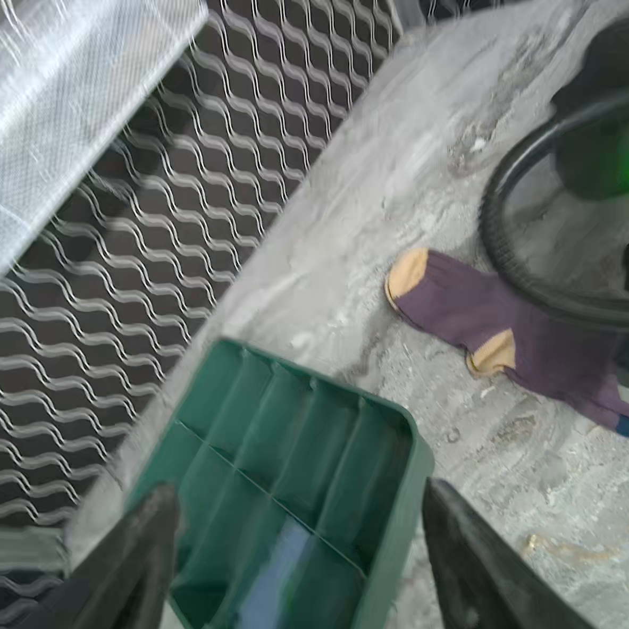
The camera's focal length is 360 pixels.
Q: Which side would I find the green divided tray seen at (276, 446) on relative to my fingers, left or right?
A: Aligning the TCP with the green divided tray seen at (276, 446) requires a shift to the left.
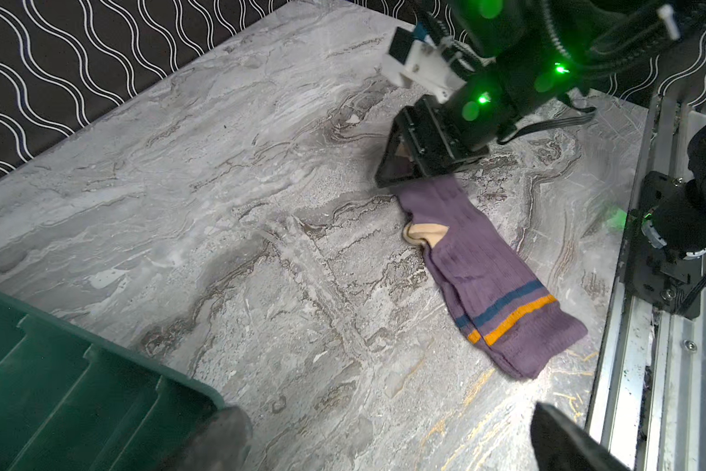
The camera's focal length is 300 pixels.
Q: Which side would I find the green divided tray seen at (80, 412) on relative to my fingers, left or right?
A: Aligning the TCP with the green divided tray seen at (80, 412) requires a shift to the left.
